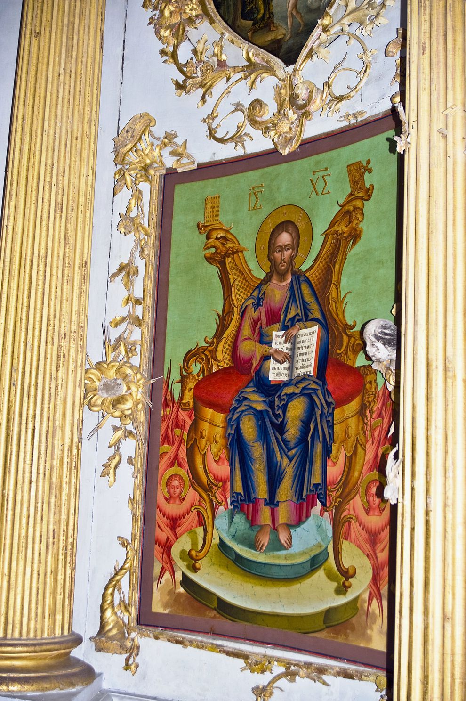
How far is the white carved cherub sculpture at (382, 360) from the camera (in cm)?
360.5
